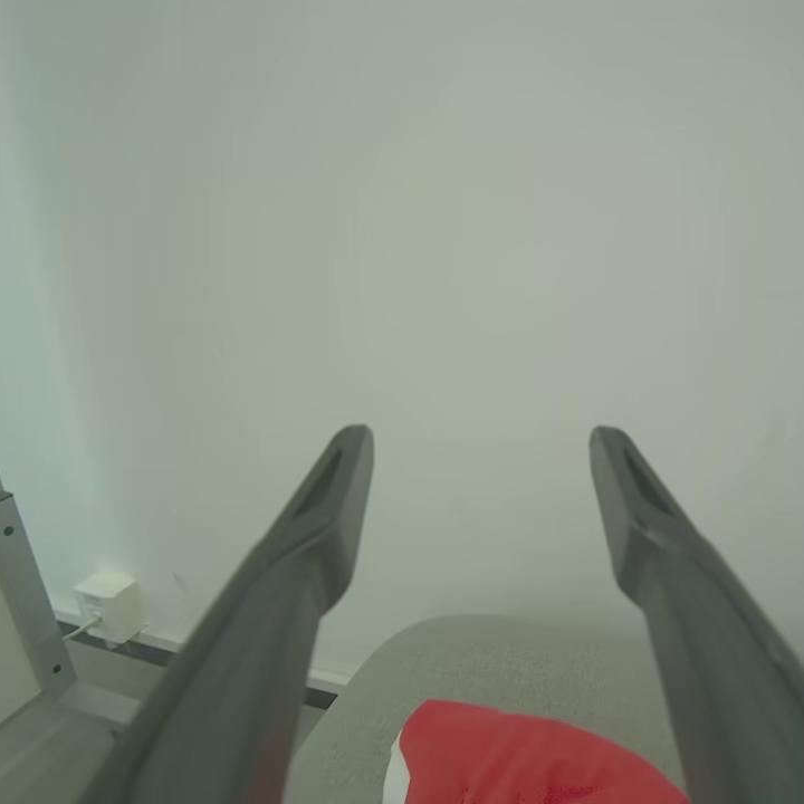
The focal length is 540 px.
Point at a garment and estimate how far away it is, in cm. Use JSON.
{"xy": [530, 764], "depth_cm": 27.0}
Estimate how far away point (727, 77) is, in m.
0.442
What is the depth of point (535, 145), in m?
0.500
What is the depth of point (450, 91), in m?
0.510
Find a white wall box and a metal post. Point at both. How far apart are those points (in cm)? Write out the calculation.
White wall box: pixel (106, 608), depth ~ 81.1 cm
Metal post: pixel (21, 592), depth ~ 75.8 cm
Difference across the image ~ 10.0 cm
Depth difference = 81.1 - 75.8 = 5.3 cm
Straight-line distance = sqrt(difference across the image**2 + depth difference**2) = sqrt(10.0**2 + 5.3**2) = 11.3 cm
